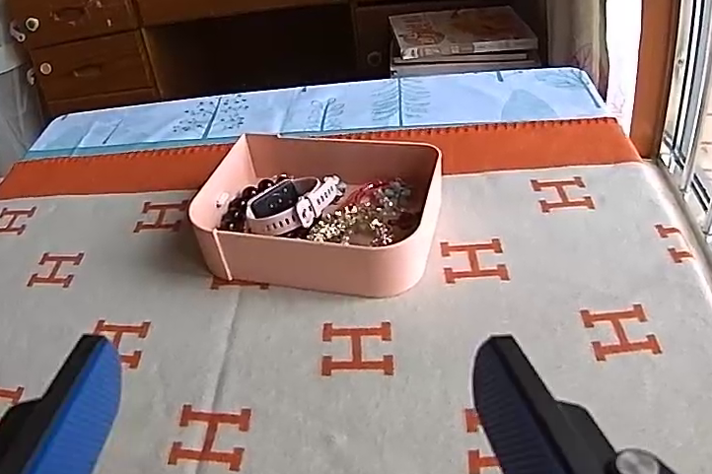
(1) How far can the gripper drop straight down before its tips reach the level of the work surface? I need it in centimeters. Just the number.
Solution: 20.0
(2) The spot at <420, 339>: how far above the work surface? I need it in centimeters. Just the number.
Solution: 0.0
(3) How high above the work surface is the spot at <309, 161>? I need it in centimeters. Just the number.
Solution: 2.4
